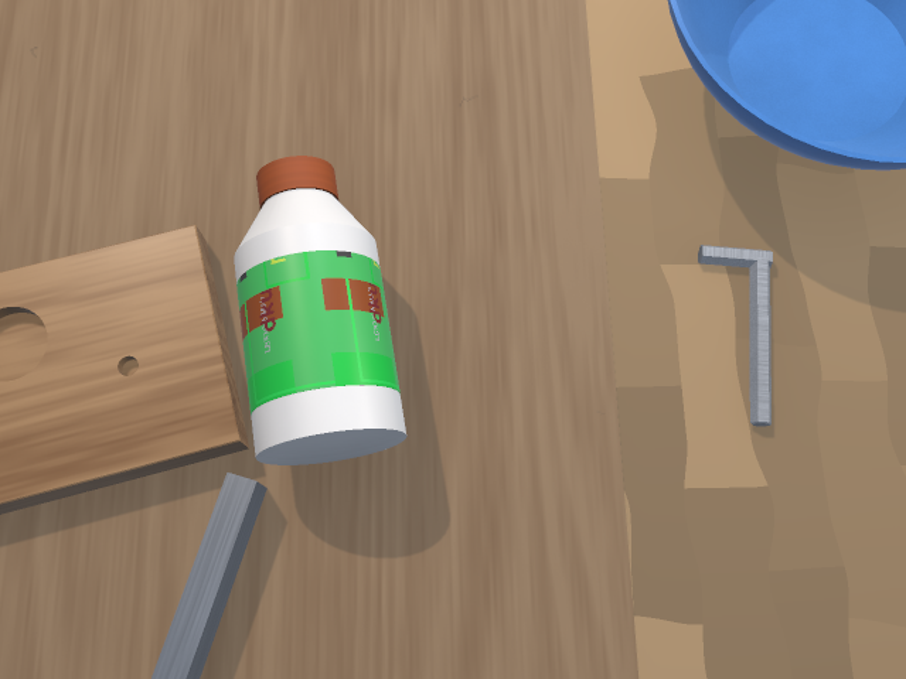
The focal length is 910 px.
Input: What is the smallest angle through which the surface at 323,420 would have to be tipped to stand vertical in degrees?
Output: 88
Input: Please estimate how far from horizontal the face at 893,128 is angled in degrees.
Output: 45
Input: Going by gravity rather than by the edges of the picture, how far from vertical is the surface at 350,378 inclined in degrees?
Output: 64
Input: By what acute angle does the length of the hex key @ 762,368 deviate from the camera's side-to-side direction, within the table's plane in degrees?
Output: 85
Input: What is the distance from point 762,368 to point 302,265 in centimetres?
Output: 18
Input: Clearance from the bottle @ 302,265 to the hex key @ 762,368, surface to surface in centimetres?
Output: 13
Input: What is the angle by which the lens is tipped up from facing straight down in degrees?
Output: 17
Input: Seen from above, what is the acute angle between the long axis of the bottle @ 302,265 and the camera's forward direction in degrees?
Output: 10
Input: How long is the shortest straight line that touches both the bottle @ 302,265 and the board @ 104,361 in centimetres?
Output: 1
